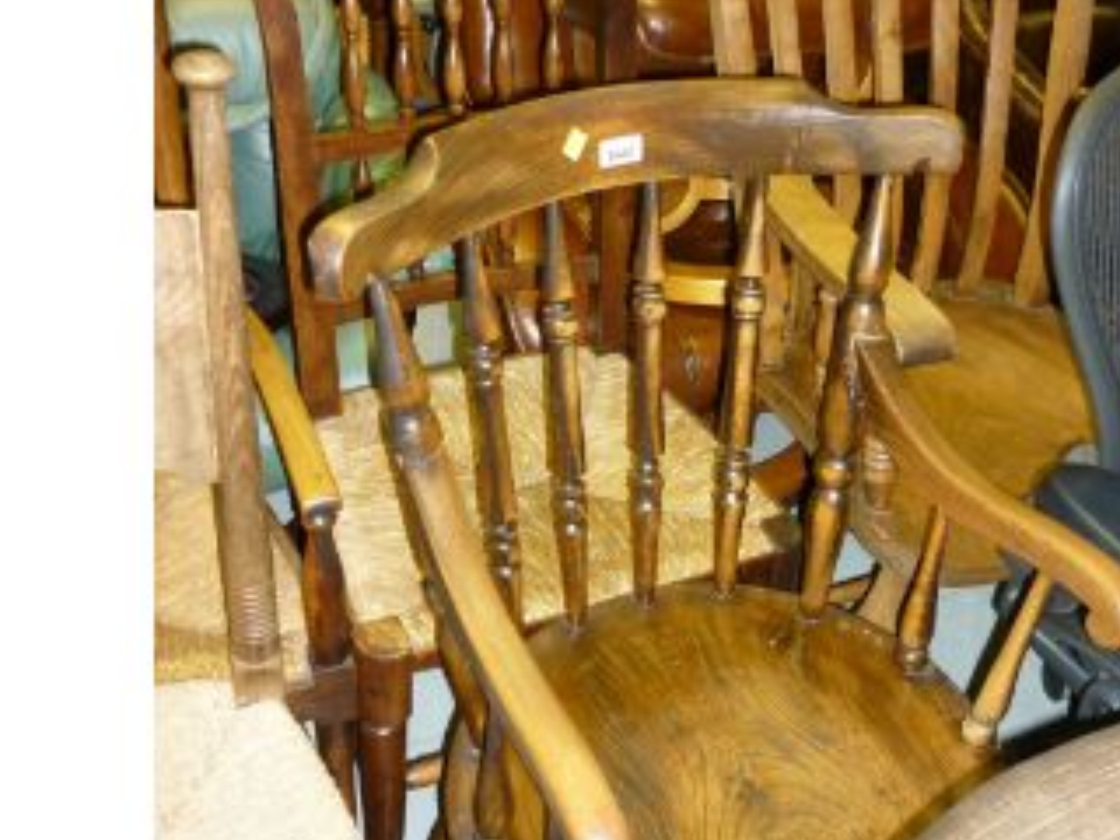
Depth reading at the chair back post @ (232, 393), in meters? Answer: Roughly 2.03 m
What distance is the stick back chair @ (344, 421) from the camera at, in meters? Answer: Roughly 2.49 m
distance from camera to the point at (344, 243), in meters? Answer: Roughly 1.84 m
